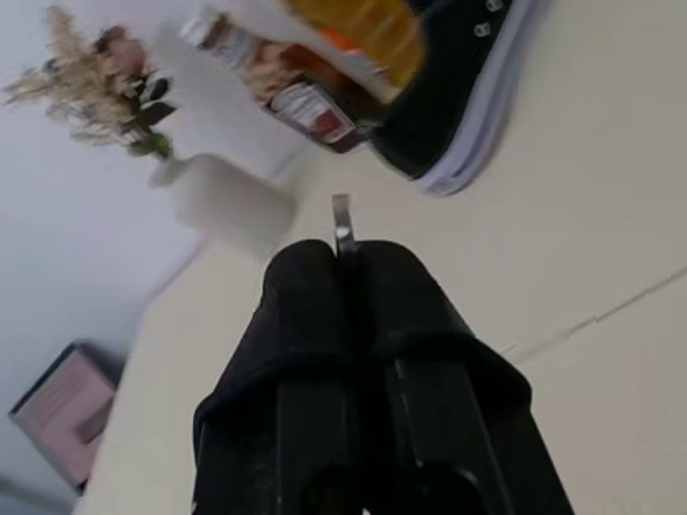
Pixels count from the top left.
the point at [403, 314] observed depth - 7 cm
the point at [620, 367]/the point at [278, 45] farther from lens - the point at [278, 45]
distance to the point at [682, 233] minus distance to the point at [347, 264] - 20 cm
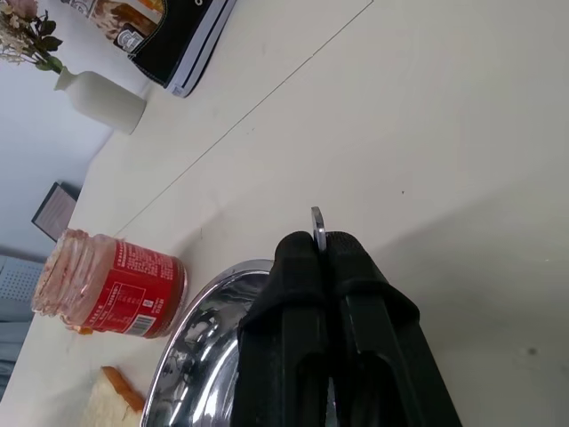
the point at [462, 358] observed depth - 10 cm
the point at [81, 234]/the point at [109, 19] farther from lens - the point at [109, 19]
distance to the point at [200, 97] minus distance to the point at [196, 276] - 15 cm
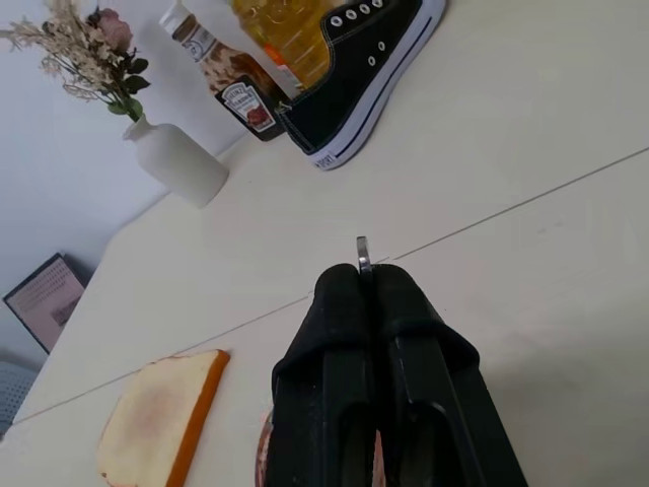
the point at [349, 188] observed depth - 35 cm
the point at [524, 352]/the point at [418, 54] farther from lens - the point at [418, 54]
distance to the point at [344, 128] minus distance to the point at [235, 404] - 7 cm
